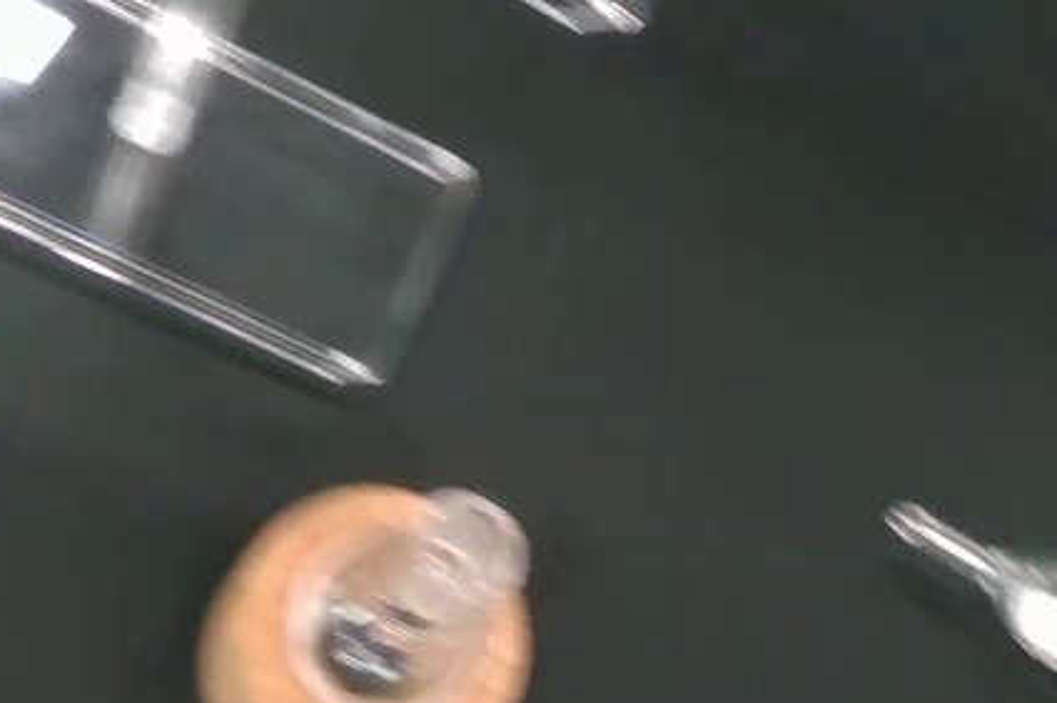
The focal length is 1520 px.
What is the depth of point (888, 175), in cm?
62.7
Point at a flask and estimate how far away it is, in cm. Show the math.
Pixel: (397, 616)
Edges: (351, 559), (485, 636)
Span in pixels = sqrt((485 - 351)**2 + (636 - 559)**2) = 155 px
Actual span ~ 4.2 cm
Depth = focal length * actual span / span in pixels = 1520 * 4.2 / 155 = 41.2 cm
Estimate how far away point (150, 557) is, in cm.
41.4
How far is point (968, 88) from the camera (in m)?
0.68
